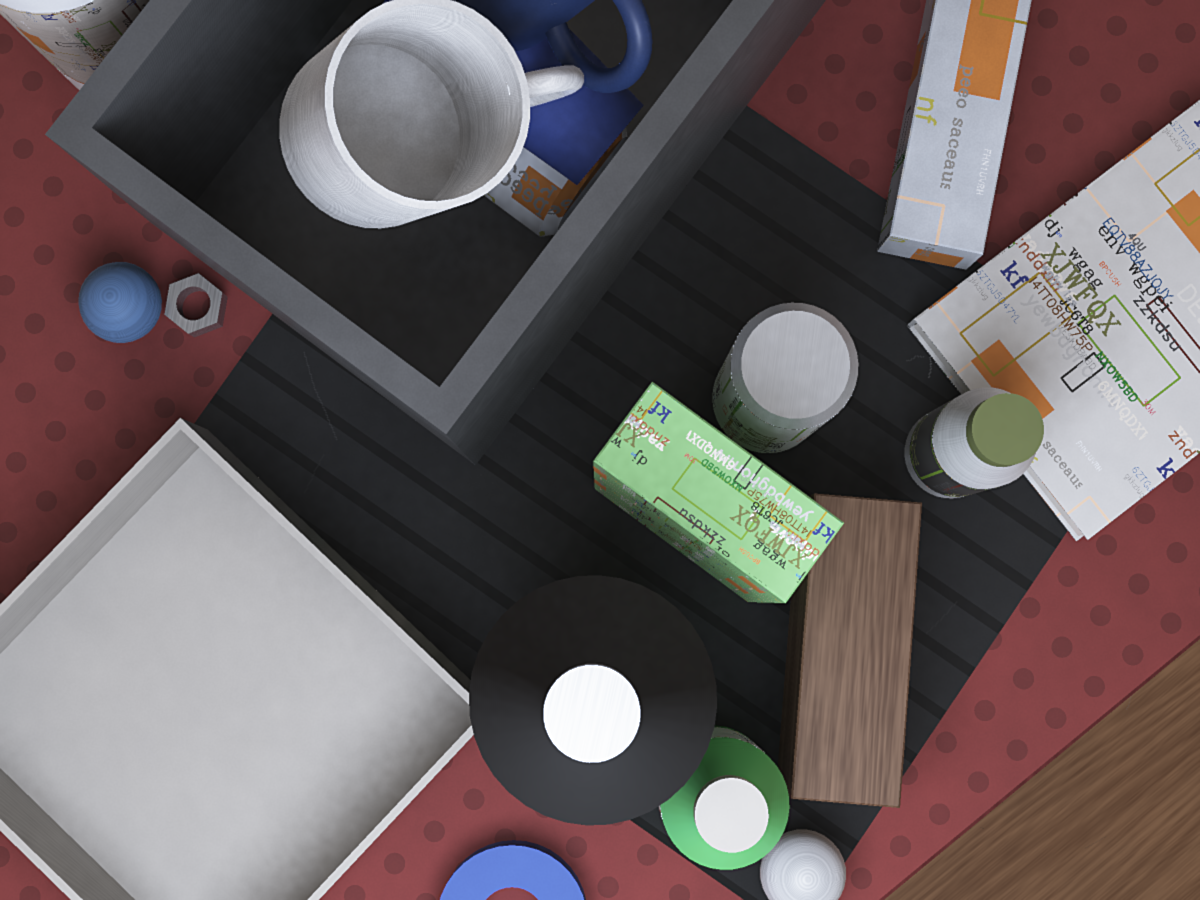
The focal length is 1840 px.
**Before I go further, how long is the block @ (x=852, y=657)?
A: 2.6 centimetres
B: 13.5 centimetres
C: 7.8 centimetres
D: 4.6 centimetres**
B

